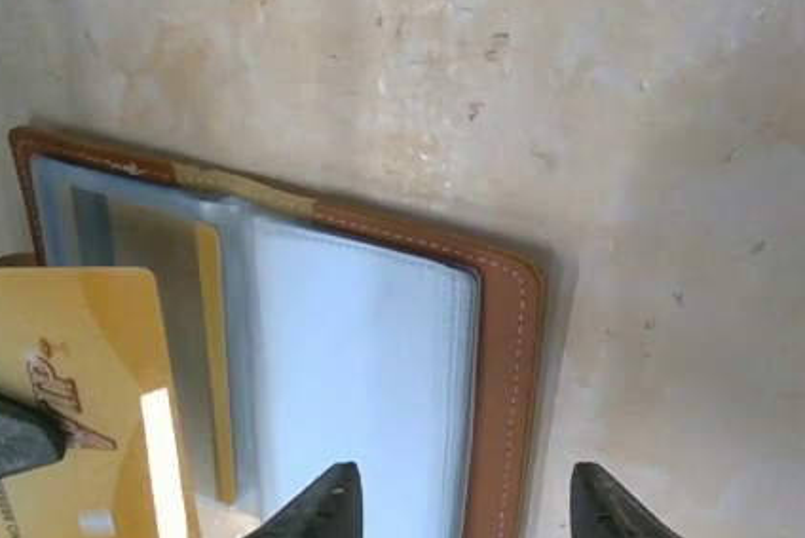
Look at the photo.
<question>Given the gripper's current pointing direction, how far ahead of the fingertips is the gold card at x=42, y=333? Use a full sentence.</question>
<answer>Projected onto the approach axis, the distance from the fingertips to the gold card at x=42, y=333 comes to 0.05 m.</answer>
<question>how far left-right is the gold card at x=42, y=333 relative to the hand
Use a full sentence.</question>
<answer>To be in line with the gold card at x=42, y=333, the fingertips should slide 0.10 m to the left.</answer>
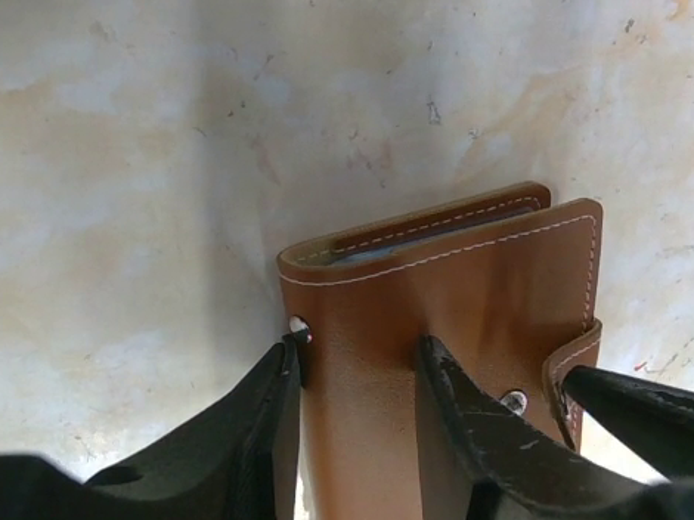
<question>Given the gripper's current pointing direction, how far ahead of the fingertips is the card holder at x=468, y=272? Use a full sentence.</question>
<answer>Projected onto the approach axis, the distance from the fingertips to the card holder at x=468, y=272 comes to 0.01 m.</answer>
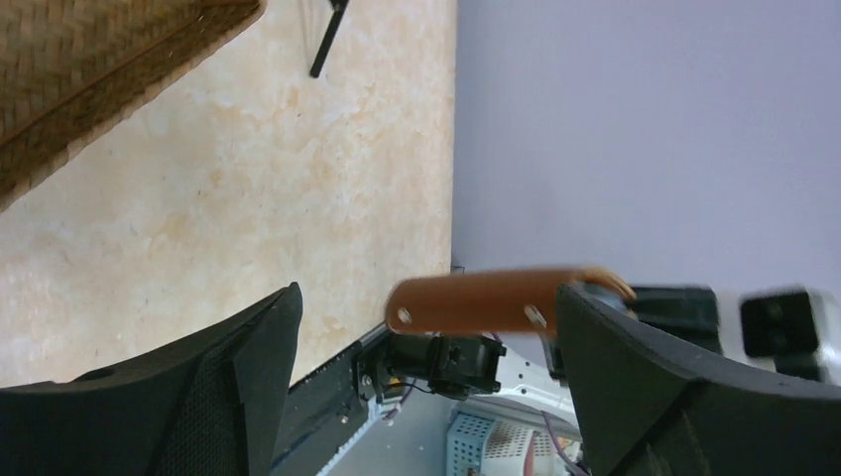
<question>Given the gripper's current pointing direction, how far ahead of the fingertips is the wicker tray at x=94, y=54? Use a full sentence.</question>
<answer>Projected onto the approach axis, the distance from the fingertips to the wicker tray at x=94, y=54 comes to 0.15 m.</answer>
